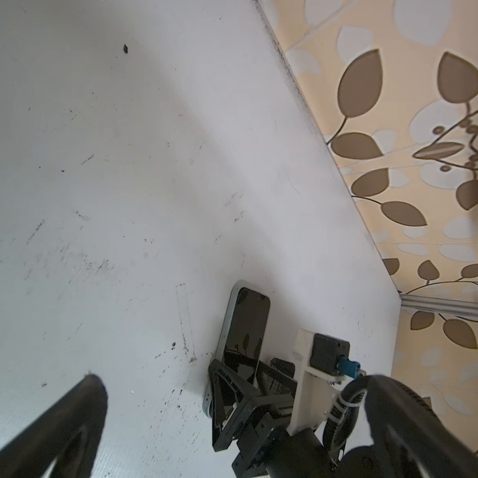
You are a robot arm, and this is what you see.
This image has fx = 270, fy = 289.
If we only count the gripper's forward direction, how far is the phone @ (239, 347) from the fingertips?
Still 18.2 cm.

Left/right offset of the phone @ (239, 347) with respect to the end effector?
Maybe 0.6 cm right.

